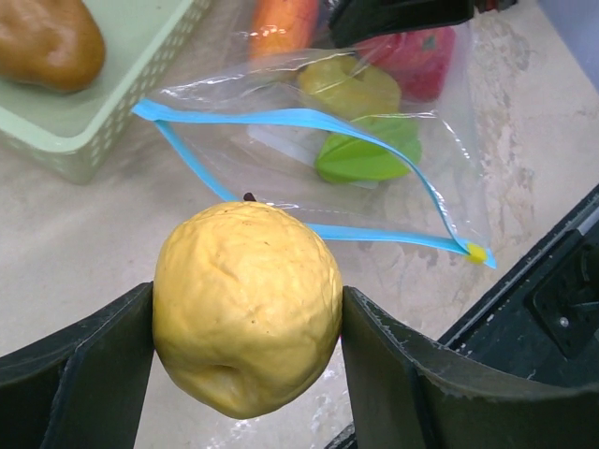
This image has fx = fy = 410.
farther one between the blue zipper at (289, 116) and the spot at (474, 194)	spot at (474, 194)
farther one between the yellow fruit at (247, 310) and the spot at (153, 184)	spot at (153, 184)
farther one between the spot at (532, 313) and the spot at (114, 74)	spot at (532, 313)
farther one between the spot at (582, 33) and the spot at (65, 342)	spot at (582, 33)
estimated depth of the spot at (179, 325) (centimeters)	11.6
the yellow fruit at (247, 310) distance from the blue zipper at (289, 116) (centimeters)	13.4
